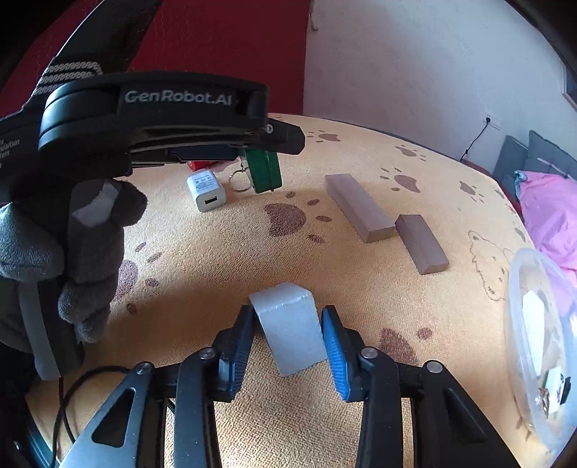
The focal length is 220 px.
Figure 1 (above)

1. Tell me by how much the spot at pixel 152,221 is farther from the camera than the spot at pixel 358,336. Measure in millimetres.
approximately 101mm
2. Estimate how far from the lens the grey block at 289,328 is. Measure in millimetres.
approximately 109mm
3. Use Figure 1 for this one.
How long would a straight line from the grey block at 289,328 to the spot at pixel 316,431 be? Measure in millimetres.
approximately 61mm
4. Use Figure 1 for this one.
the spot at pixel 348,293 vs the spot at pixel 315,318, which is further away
the spot at pixel 348,293
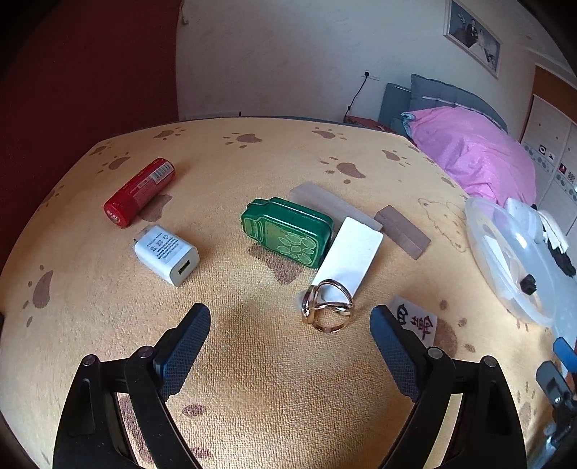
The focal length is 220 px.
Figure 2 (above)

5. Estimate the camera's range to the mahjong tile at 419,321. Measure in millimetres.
approximately 124mm
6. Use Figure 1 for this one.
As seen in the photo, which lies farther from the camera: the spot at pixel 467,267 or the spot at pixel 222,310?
the spot at pixel 467,267
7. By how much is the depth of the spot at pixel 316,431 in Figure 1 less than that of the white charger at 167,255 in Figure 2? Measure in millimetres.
48mm
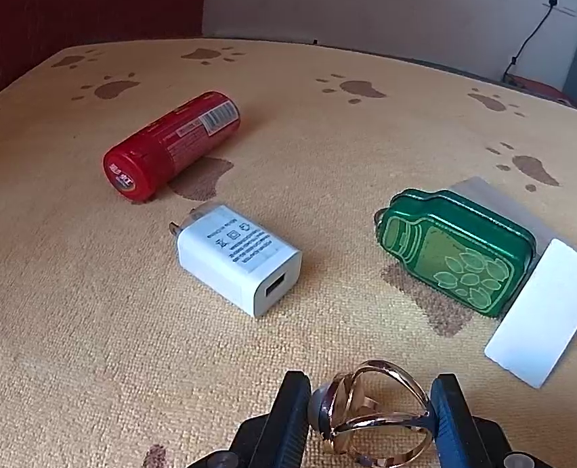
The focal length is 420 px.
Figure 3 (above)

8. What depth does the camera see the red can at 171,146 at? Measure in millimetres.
approximately 213mm
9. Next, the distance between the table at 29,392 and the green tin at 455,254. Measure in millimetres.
approximately 178mm
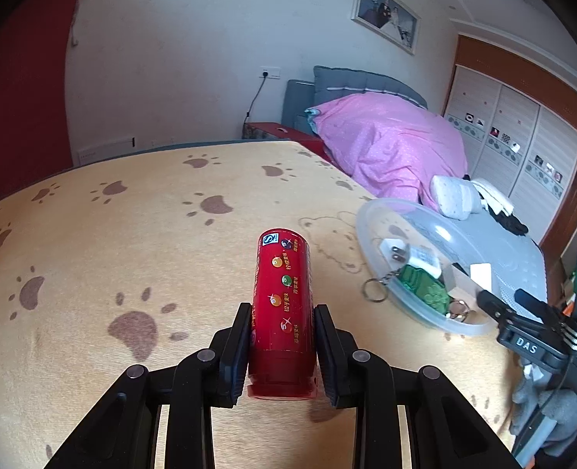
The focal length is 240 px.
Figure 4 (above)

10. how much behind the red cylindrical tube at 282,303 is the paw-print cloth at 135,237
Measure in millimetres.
approximately 112mm
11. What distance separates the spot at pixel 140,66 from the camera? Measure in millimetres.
approximately 963mm
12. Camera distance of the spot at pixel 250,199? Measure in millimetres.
approximately 313mm
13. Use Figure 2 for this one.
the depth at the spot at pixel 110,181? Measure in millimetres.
approximately 227mm
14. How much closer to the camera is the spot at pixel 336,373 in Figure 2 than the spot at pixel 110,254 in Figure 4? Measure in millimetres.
75mm
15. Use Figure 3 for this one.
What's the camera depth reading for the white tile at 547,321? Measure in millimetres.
approximately 144mm
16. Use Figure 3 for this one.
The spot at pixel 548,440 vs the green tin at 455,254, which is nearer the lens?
the spot at pixel 548,440
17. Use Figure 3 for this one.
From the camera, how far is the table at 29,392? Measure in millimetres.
approximately 127mm
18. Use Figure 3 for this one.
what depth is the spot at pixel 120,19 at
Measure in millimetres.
approximately 747mm
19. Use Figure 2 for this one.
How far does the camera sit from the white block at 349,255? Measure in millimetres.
approximately 148mm
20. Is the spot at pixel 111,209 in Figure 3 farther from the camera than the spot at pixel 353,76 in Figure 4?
no
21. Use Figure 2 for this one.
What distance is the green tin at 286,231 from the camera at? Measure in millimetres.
approximately 147mm
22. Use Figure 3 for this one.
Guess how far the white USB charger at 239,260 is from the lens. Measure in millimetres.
approximately 156mm
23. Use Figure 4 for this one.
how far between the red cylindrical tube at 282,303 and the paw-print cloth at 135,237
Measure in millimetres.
approximately 198mm
